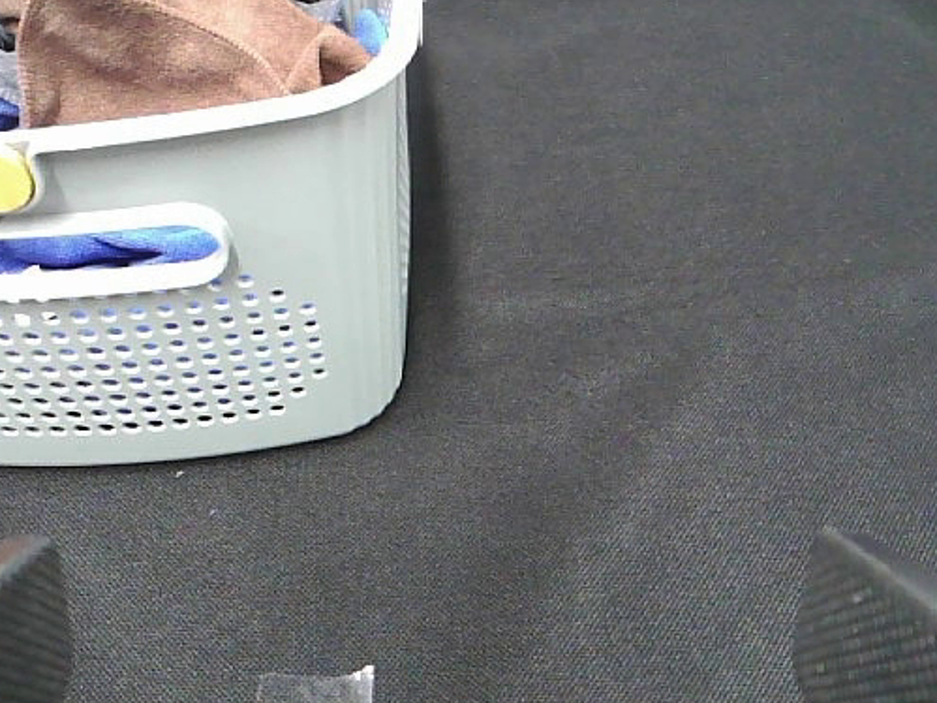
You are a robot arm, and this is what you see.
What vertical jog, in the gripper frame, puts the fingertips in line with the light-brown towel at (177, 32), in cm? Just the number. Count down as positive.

-5.9

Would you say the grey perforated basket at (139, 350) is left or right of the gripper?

left

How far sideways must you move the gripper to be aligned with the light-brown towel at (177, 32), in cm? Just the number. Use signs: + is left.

+11.6

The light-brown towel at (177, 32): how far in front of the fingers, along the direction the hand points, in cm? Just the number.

36.8

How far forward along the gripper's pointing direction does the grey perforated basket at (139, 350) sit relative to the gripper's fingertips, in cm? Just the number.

23.5

